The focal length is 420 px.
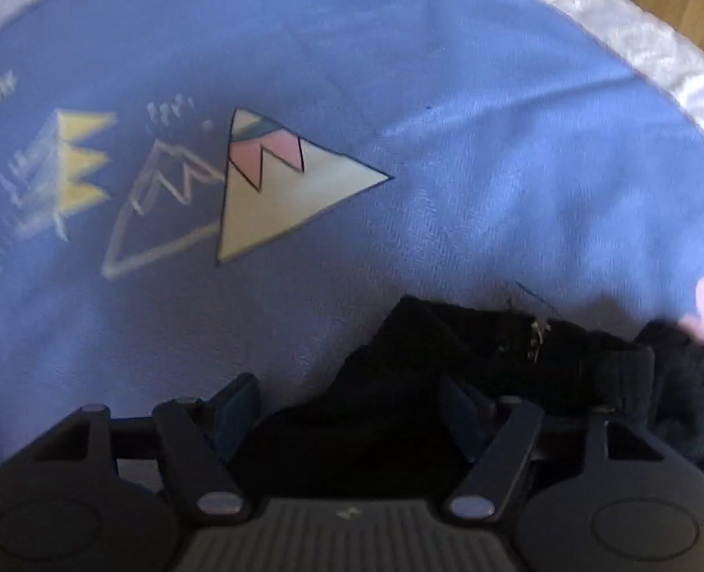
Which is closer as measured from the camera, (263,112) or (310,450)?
(310,450)

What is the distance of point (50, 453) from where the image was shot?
6.6cm

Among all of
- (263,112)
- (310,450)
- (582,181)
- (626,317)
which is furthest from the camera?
(263,112)

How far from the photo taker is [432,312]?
14.4 cm

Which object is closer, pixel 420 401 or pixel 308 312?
pixel 420 401

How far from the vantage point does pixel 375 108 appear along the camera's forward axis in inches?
8.77

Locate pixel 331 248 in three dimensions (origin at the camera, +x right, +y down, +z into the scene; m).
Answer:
(-0.009, -0.016, 0.181)

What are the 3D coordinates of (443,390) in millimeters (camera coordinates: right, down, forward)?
(27, 31, 123)

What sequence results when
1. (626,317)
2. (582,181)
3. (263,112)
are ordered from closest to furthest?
(626,317), (582,181), (263,112)

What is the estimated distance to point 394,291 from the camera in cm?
16.9

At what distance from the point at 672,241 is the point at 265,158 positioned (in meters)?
0.216

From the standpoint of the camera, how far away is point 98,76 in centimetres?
27.3

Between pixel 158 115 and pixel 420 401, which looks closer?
pixel 420 401

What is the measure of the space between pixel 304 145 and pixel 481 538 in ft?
0.652

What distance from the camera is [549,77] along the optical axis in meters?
0.235

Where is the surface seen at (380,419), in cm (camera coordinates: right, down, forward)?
(0.9, 4.1, 12.7)

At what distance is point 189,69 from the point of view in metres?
0.260

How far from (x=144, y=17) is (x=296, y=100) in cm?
24.6

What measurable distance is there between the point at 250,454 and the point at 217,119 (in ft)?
0.619

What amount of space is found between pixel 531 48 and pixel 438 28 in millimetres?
69

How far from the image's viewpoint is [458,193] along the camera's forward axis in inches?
7.47

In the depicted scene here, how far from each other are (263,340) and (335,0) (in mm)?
290

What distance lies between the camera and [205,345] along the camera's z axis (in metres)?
0.163
